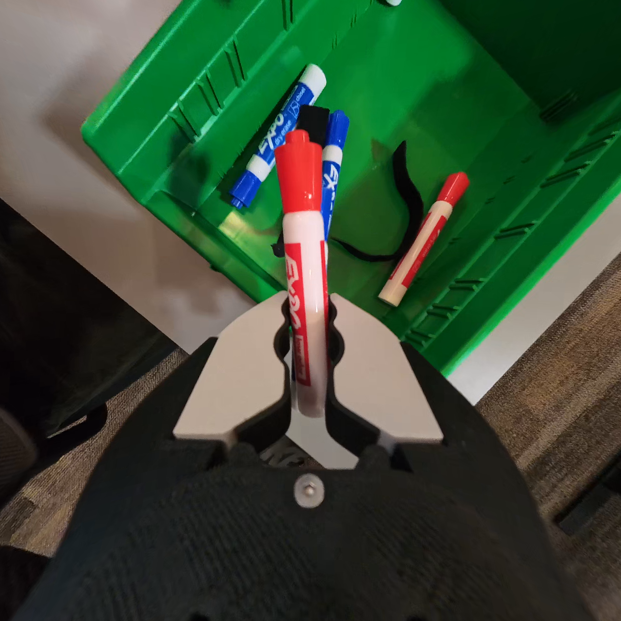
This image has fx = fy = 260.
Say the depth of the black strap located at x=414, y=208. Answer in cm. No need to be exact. approx. 22 centimetres
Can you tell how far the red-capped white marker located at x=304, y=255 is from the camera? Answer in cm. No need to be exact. approx. 11 centimetres
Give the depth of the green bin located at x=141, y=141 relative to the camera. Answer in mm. approx. 143 millimetres
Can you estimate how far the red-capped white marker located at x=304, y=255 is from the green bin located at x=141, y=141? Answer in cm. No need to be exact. approx. 12 centimetres
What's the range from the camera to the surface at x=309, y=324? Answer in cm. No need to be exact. approx. 11 centimetres
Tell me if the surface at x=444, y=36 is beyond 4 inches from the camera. yes
